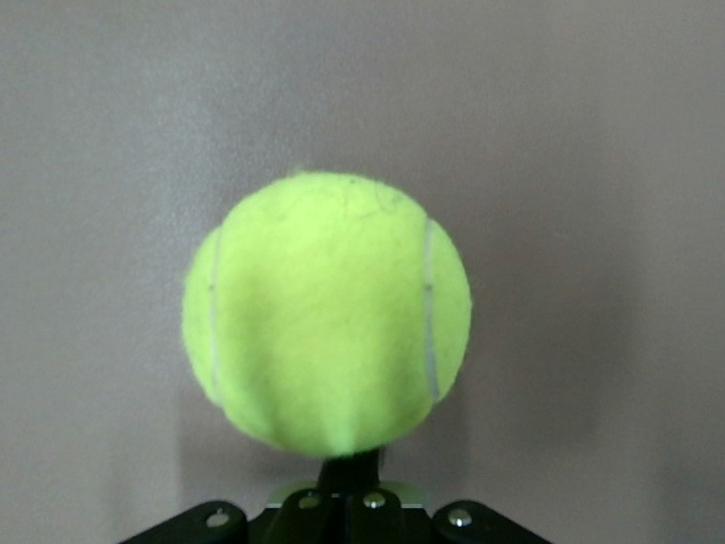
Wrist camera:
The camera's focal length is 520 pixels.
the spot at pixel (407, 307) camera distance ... 10.9 cm
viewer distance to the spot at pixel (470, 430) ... 15.6 cm
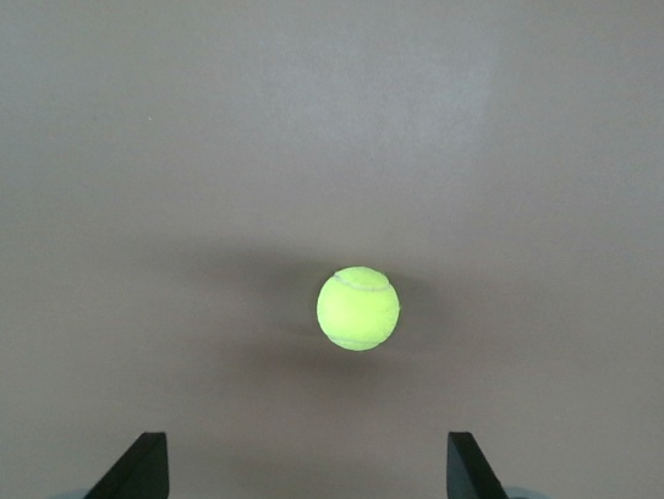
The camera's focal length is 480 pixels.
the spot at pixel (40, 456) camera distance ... 44.5 cm
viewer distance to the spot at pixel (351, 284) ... 36.2 cm
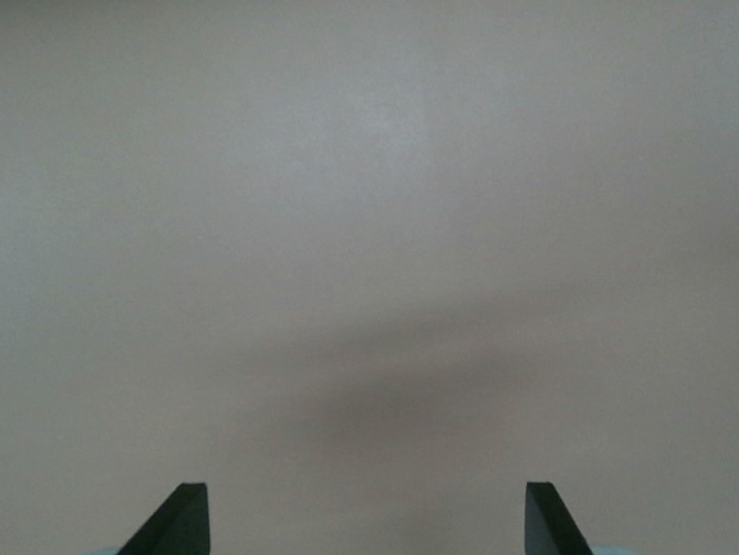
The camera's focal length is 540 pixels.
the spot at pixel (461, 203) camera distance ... 58.4 cm
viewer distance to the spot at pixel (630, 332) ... 59.4 cm
